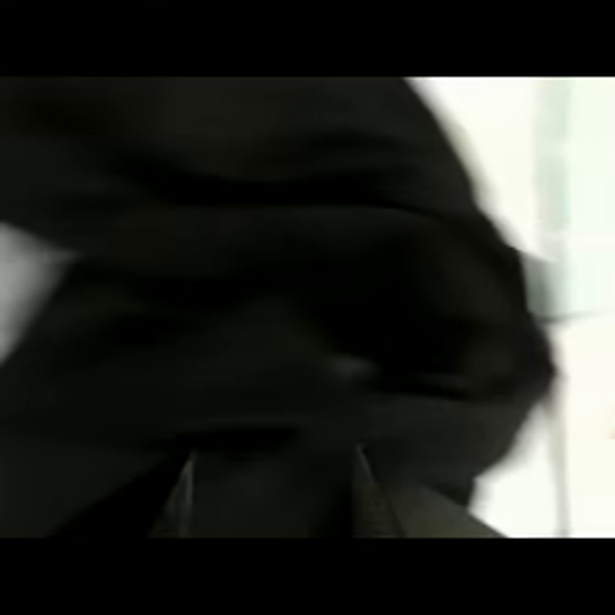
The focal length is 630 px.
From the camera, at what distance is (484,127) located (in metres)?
0.354

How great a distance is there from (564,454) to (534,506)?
3.7 centimetres

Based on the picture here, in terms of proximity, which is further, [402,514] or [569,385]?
[569,385]

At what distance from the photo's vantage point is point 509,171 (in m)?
0.362

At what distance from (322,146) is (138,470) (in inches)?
6.34

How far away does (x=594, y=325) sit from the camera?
1.265 ft

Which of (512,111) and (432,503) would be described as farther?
(512,111)

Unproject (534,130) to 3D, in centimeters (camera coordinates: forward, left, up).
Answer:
(36.7, -15.5, 12.3)

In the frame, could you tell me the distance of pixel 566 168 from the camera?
0.376m

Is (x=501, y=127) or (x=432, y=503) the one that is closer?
(x=432, y=503)

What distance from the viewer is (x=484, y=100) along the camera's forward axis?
35.2cm

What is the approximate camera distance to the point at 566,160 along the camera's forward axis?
0.376 meters

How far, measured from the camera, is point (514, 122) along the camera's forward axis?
362 mm

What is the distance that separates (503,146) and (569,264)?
82mm

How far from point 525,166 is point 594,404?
15.1 centimetres

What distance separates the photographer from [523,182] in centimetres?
36.5

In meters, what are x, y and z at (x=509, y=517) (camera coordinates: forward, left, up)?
(0.368, -0.141, -0.103)

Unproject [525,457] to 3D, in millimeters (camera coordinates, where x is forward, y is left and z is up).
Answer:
(370, -152, -68)

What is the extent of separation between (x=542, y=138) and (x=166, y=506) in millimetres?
324

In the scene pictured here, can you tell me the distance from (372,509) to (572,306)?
0.886 ft

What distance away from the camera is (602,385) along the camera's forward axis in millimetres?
389
